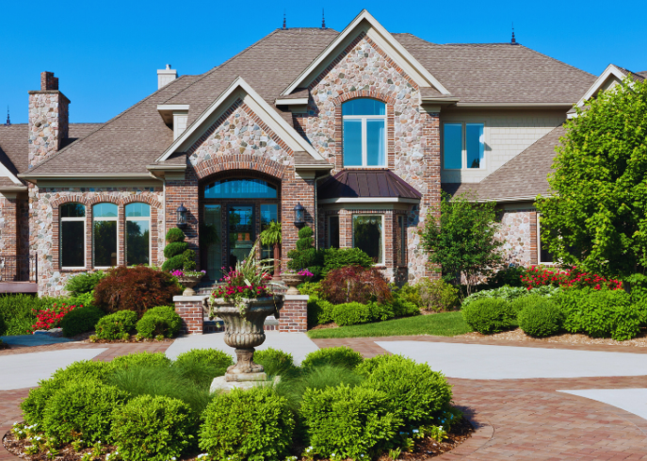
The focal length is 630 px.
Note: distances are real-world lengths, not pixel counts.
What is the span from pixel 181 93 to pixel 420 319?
42.0 feet

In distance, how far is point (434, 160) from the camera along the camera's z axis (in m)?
23.7

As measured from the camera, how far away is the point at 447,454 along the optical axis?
6.25m

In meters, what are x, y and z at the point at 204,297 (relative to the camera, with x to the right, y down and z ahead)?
(-3.18, 1.78, 16.52)

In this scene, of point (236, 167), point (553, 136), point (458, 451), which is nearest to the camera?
point (458, 451)

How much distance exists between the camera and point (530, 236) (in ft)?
74.8

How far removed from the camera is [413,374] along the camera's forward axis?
22.7 ft

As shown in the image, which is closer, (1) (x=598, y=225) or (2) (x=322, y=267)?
(1) (x=598, y=225)

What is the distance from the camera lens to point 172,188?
66.9ft

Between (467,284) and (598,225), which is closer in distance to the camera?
(598,225)

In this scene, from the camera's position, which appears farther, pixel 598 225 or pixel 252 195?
pixel 252 195

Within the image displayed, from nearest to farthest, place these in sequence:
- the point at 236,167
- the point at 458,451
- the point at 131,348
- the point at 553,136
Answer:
the point at 458,451 < the point at 131,348 < the point at 236,167 < the point at 553,136

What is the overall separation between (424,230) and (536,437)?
1660 centimetres

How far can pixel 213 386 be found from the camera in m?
7.34

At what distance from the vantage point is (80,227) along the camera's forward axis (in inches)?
884

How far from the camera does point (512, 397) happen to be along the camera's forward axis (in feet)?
29.0

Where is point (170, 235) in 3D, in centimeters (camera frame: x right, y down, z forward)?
(-495, 15, 2001)

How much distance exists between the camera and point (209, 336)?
15673 millimetres

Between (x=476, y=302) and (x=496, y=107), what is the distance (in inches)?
448

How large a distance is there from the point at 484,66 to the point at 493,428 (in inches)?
888

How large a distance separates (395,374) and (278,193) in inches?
626

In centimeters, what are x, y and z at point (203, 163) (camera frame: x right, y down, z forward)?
(-394, -220, 2042)

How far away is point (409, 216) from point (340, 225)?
2950mm
